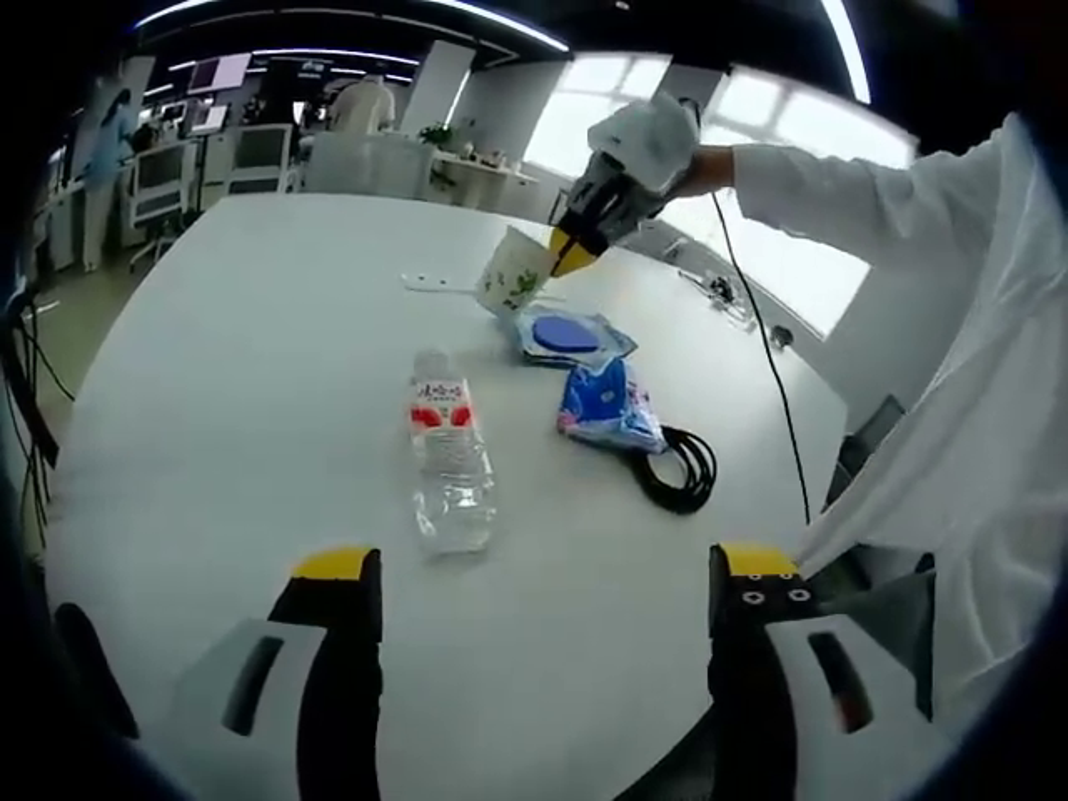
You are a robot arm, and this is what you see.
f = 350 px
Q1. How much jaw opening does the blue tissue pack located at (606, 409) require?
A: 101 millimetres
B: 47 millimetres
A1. A

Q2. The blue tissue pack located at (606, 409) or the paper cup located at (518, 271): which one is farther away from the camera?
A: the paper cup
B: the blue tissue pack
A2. B

